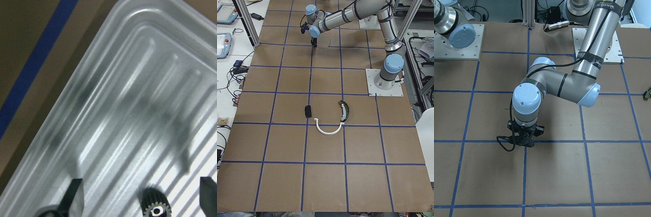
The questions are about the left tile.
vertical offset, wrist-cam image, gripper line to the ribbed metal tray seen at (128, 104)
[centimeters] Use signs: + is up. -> 6.2
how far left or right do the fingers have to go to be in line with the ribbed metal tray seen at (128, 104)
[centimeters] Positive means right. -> -0.9
